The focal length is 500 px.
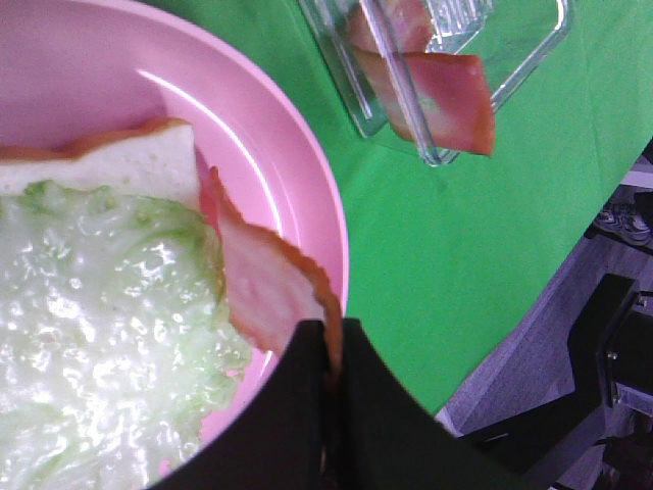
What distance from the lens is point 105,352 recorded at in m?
0.160

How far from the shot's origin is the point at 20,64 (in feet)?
0.470

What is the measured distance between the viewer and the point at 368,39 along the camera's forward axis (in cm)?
20.2

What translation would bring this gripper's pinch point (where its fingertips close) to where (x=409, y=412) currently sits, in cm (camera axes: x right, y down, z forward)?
(1.3, -0.2, -4.3)

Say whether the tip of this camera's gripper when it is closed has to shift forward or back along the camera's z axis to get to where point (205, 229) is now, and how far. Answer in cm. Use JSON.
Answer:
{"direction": "forward", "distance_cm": 5.2}

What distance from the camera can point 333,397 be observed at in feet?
0.332

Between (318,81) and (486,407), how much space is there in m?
1.885

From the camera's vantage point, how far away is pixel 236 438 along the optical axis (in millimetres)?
71

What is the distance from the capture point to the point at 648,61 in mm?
466

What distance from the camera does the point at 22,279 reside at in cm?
14.0

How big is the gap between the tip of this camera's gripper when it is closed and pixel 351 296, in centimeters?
15.1

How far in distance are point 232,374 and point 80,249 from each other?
0.077 metres

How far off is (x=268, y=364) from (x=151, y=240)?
0.303 feet

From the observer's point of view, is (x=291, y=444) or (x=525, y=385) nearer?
(x=291, y=444)

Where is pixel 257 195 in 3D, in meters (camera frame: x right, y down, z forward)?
(-0.027, -0.011, 0.205)

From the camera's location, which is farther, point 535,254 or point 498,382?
point 498,382

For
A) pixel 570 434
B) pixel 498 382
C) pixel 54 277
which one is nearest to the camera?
pixel 54 277

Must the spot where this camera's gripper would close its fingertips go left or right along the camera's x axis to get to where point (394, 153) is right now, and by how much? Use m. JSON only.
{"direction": "right", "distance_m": 0.037}

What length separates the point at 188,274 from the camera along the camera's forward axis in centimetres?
17.1

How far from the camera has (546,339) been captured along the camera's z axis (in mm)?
2061

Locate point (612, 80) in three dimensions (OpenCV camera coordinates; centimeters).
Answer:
(24.1, -11.9, 42.5)

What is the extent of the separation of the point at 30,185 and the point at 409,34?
0.610 ft

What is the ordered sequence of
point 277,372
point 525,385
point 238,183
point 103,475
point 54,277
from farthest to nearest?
point 525,385, point 238,183, point 103,475, point 54,277, point 277,372

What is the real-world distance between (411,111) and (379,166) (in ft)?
0.212

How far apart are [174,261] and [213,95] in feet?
0.196

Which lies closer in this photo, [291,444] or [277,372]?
[291,444]

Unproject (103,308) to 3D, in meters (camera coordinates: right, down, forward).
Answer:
(-0.068, 0.027, 0.156)
